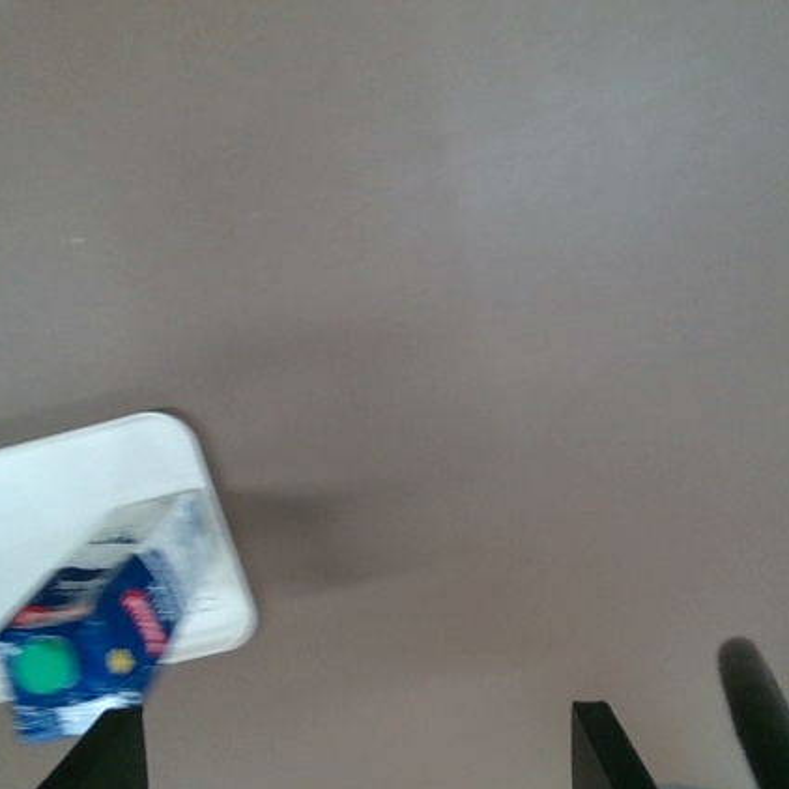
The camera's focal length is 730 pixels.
Does a 2 centimetres opening suffice to grasp the green cap at pixel (x=42, y=668) across its width?
no
What's the z-distance of the green cap at pixel (x=42, y=668) from the camera? A rough figure will do. Spell it out.
forty-one centimetres
